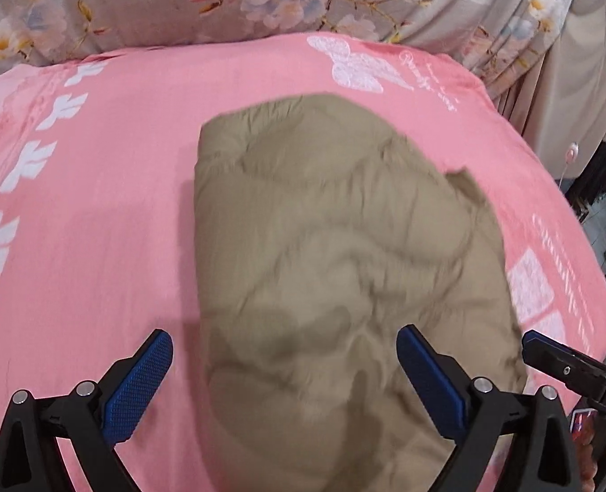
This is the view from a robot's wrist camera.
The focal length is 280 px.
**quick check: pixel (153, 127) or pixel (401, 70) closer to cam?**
Pixel (153, 127).

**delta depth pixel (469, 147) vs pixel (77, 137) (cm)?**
14.0cm.

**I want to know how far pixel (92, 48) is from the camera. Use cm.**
37.8cm.

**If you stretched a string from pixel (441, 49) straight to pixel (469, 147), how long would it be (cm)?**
47.8cm.

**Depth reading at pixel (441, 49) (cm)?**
61.2cm.

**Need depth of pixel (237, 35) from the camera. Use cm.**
51.0cm.

